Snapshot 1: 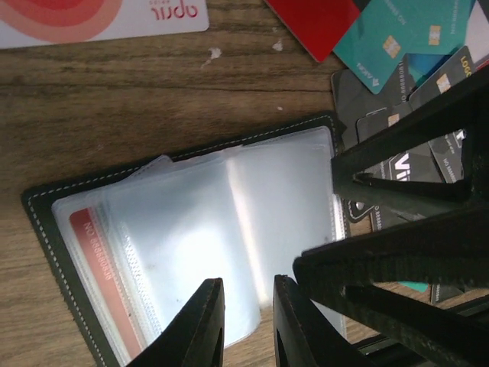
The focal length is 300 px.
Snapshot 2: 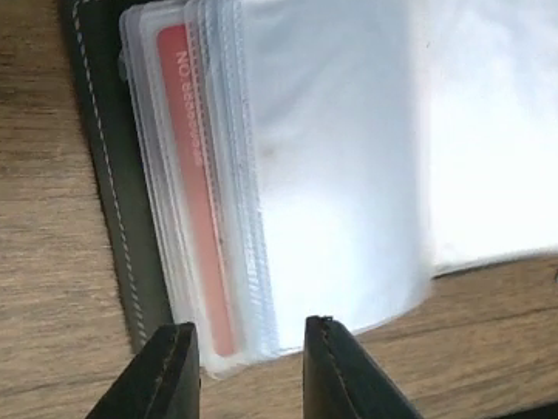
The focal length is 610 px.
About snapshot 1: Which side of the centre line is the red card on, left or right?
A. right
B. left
A.
